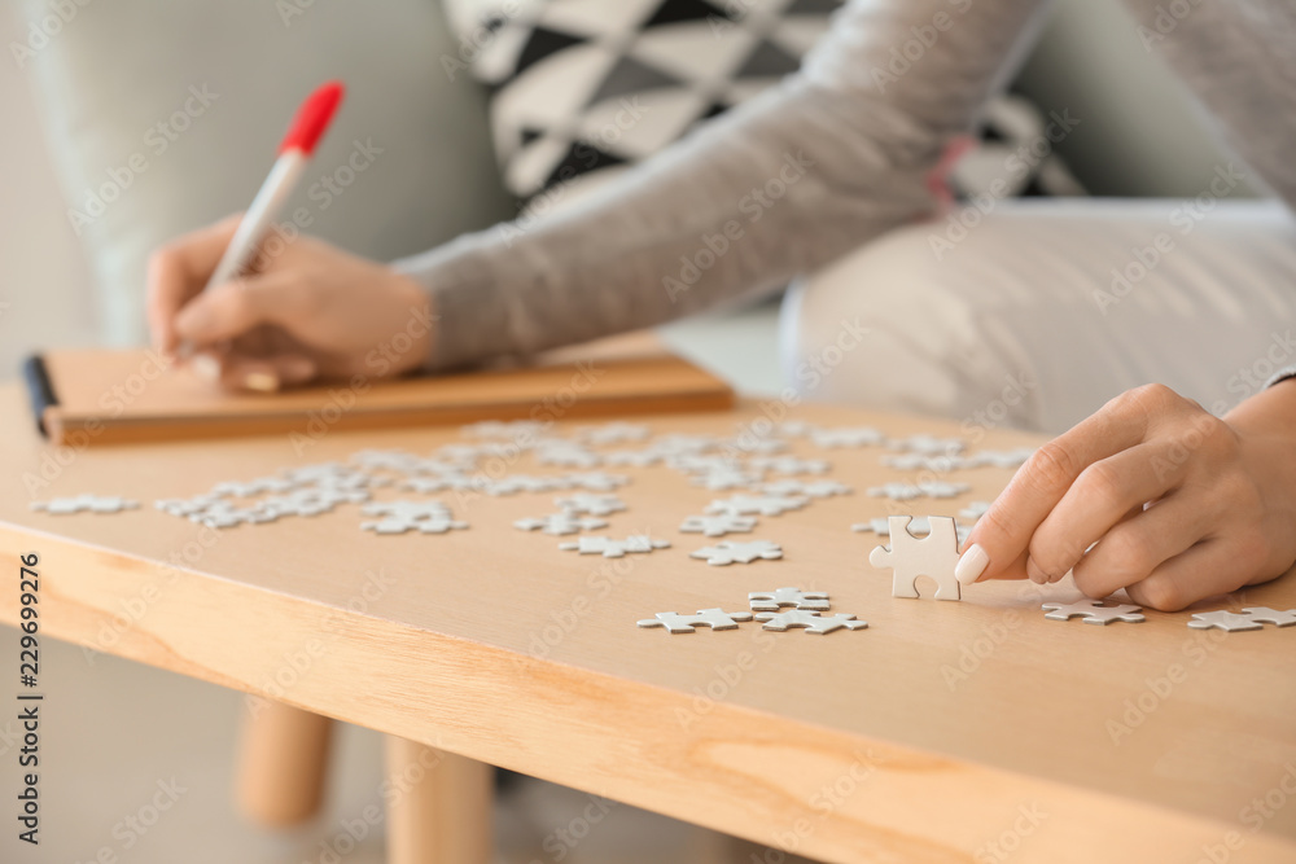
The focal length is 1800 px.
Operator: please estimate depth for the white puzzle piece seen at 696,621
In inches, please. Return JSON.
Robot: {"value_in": 19.1}
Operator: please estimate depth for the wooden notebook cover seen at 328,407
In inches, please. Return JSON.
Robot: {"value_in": 27.2}
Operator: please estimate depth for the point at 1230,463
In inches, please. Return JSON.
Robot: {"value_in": 19.6}
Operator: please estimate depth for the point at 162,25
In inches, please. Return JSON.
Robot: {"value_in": 38.9}
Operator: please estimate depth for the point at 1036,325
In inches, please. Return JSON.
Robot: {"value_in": 29.0}
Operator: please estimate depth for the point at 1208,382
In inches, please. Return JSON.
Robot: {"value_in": 28.6}
